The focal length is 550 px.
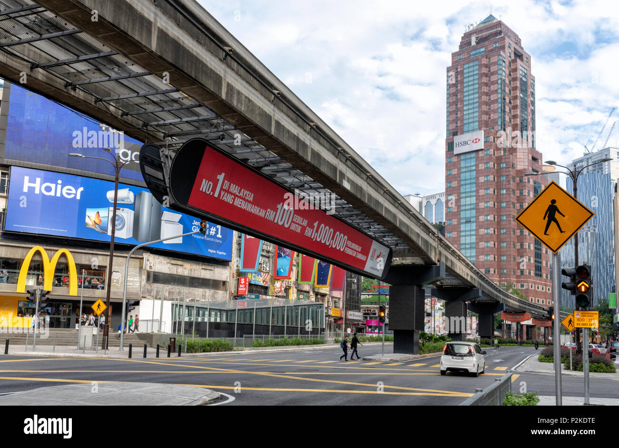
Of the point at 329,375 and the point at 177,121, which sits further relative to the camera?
the point at 329,375

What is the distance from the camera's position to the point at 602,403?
1536cm

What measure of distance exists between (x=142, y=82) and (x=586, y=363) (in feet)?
40.8

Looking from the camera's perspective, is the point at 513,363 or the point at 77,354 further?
the point at 513,363

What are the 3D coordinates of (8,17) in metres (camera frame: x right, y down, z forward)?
(-5.50, -3.76, 10.09)

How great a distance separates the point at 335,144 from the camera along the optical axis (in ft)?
66.8

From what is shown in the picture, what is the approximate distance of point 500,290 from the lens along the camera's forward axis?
259ft

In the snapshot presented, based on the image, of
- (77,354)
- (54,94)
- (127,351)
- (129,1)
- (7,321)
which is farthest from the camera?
(7,321)

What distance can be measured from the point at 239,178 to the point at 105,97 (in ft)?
15.7

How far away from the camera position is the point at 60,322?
186ft

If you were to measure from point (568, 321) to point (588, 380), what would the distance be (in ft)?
57.6

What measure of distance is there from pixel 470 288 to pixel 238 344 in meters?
26.5

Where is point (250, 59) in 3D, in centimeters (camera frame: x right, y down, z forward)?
(-159, -445, 1495)

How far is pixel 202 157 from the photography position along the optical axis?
15.2m

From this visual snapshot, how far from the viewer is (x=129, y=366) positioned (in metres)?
24.5

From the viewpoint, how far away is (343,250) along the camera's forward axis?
2619 cm

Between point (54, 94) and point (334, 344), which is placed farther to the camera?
point (334, 344)

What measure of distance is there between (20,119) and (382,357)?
45.0 metres

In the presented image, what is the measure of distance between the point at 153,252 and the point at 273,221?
4776cm

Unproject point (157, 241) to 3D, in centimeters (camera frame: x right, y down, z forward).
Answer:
(-873, 98, 3172)

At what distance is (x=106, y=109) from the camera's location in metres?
13.9

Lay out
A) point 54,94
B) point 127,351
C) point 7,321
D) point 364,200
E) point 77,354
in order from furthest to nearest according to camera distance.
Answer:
point 7,321
point 127,351
point 77,354
point 364,200
point 54,94

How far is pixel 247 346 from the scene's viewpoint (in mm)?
46938
